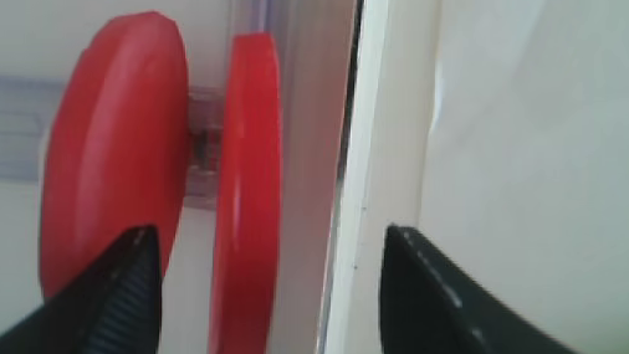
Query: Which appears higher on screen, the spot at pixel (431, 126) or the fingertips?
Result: the spot at pixel (431, 126)
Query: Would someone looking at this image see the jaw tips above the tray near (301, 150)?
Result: no
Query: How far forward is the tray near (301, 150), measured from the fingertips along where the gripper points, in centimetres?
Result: 6.7 cm
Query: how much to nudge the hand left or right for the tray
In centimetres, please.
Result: right by 1.1 cm
